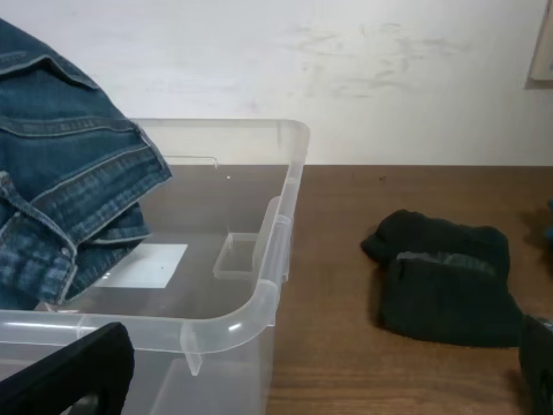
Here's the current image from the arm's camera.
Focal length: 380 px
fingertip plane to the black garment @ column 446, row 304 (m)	0.174
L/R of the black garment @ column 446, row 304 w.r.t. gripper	right
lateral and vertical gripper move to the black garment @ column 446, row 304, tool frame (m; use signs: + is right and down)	0.112, 0.130
